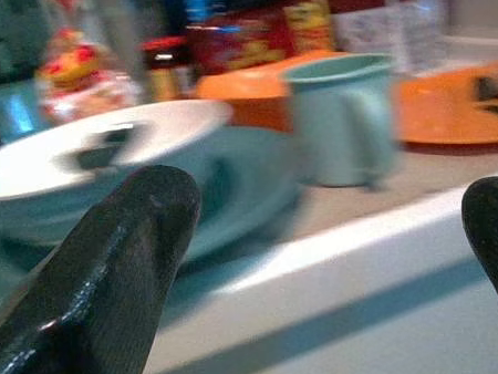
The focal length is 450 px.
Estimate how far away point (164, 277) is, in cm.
8.4
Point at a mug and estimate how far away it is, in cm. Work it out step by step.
Pixel: (343, 117)
Edges: (291, 126), (395, 119)
Apparent span = √((395 - 291)² + (126 - 119)²) = 104 px
True span ≈ 7.1 cm
Depth = focal length · true span / apparent span = 450 · 7.1 / 104 = 30.7 cm
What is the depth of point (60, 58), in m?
0.494
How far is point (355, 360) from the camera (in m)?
0.284
